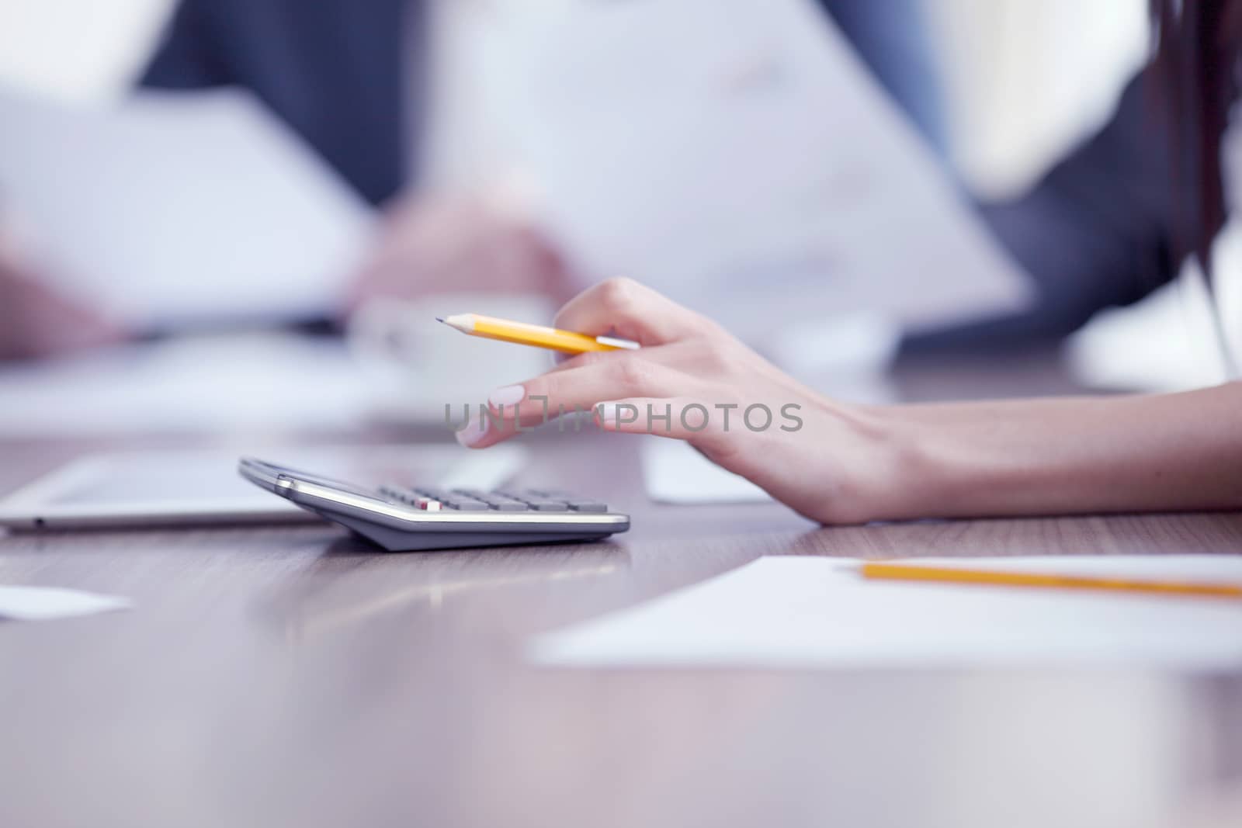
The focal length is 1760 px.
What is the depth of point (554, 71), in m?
1.23
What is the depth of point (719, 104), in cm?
125.4
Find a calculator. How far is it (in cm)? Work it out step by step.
Location: (442, 513)
Opposite edges: (237, 468), (629, 528)
Span in pixels = √((629 − 237)² + (528 − 468)²) = 397 px
Real span ≈ 15.0 cm
Depth = focal length × real span / span in pixels = 1760 × 15.0 / 397 = 66.5 cm
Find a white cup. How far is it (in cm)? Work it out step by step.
Location: (444, 350)
Opposite edges: (357, 358), (550, 323)
Span in pixels = √((550 − 357)² + (358 − 323)²) = 196 px
Real span ≈ 12.0 cm
Depth = focal length × real span / span in pixels = 1760 × 12.0 / 196 = 107.8 cm
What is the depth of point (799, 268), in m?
1.30
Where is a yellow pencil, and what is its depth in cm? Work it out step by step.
Location: (533, 335)
Opposite edges: (436, 318), (635, 348)
Span in pixels = √((635 − 436)² + (348 − 318)²) = 201 px
Real span ≈ 7.8 cm
Depth = focal length × real span / span in pixels = 1760 × 7.8 / 201 = 68.3 cm
